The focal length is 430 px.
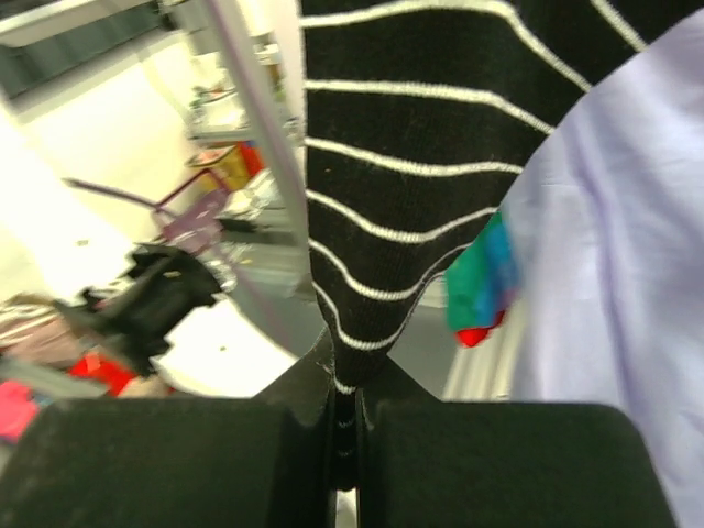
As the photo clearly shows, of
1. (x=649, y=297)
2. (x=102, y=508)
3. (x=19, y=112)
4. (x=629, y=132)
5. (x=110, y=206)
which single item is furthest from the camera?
(x=110, y=206)

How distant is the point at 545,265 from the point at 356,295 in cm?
18.4

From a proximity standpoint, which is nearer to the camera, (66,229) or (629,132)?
(629,132)

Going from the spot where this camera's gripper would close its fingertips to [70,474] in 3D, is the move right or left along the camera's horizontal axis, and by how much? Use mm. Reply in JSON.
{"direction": "left", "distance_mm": 19}

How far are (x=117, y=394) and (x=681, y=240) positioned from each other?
59.9cm

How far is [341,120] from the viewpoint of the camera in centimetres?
6.2

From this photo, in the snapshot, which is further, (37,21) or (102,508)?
(37,21)

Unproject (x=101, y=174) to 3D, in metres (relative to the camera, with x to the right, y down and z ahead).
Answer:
(-1.177, -0.444, 2.011)

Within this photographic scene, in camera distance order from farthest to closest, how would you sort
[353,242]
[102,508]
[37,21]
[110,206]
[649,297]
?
[110,206], [37,21], [649,297], [353,242], [102,508]

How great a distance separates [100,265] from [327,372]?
30.7 cm

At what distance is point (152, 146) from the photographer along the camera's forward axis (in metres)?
2.214

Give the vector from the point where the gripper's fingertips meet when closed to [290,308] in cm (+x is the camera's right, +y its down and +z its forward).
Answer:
(-8.8, 3.9, 48.2)

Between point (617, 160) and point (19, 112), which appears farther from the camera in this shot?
point (19, 112)

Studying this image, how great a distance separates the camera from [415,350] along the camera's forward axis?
0.524 meters

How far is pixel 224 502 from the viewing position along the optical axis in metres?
0.029

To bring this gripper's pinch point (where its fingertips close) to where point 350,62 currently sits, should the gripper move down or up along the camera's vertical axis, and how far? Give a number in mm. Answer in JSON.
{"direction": "up", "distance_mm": 47}

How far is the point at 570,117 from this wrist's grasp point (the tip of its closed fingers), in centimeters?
15.4

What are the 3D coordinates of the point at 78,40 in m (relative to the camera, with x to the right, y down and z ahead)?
(-1.183, -0.989, 1.846)

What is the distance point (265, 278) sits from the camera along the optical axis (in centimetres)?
69.2

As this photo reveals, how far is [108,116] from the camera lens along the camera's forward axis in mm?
2002

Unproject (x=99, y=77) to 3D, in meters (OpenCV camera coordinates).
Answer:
(-1.152, -0.872, 1.946)

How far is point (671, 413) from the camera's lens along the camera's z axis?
0.986 ft

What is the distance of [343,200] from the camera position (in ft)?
0.224

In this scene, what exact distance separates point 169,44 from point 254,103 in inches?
87.07

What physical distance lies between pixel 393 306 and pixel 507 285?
11.69 inches

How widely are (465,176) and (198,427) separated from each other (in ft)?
0.164

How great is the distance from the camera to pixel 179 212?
2326 millimetres
